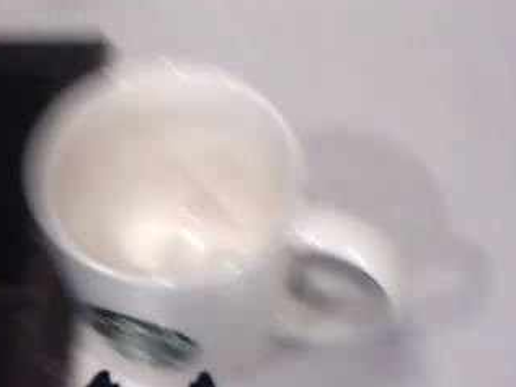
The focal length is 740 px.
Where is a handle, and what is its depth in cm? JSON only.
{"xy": [342, 257], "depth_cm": 23.8}
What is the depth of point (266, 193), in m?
0.25
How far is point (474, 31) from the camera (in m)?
0.41
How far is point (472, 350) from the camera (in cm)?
29.1
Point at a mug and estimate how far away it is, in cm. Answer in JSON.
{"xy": [196, 257], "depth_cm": 25.0}
